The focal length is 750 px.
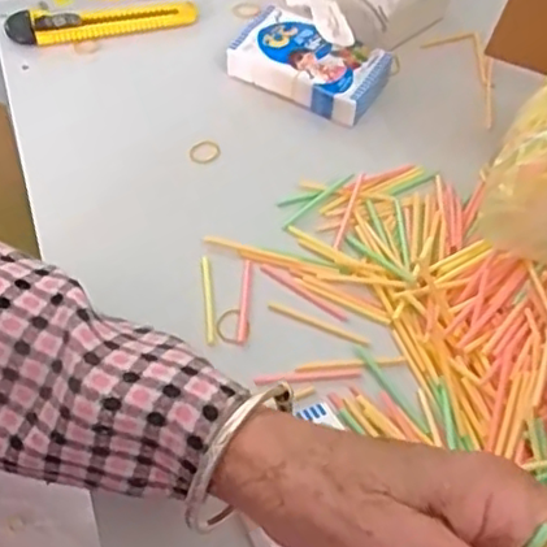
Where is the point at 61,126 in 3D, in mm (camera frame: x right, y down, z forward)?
(-159, -110, 563)

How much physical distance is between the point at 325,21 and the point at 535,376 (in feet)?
1.026

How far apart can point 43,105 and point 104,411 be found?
36.0 cm

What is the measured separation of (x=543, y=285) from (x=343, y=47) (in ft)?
0.783

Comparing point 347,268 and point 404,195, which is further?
point 404,195

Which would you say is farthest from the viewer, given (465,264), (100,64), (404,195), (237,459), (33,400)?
(100,64)

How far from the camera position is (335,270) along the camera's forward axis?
18.37 inches

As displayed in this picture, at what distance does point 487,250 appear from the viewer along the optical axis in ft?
1.471

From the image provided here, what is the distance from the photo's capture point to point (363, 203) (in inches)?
19.81

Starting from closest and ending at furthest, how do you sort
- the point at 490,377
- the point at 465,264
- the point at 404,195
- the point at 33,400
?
1. the point at 33,400
2. the point at 490,377
3. the point at 465,264
4. the point at 404,195

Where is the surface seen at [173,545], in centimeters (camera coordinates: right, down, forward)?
(-4.7, 12.7, 34.3)

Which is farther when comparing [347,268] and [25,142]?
[25,142]

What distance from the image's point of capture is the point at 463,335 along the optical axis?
0.431 metres

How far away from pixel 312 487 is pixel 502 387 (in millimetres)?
202

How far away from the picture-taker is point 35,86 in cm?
56.7

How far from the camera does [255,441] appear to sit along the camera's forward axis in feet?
0.836

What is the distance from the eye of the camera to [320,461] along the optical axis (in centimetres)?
24.1

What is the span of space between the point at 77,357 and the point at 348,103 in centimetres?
32.8

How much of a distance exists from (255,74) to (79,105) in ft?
0.438

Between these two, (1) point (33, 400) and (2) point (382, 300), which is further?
(2) point (382, 300)

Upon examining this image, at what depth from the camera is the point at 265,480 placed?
0.249 metres

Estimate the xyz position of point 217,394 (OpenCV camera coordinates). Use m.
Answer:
(-0.020, 0.044, 0.268)

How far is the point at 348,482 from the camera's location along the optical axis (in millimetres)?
234
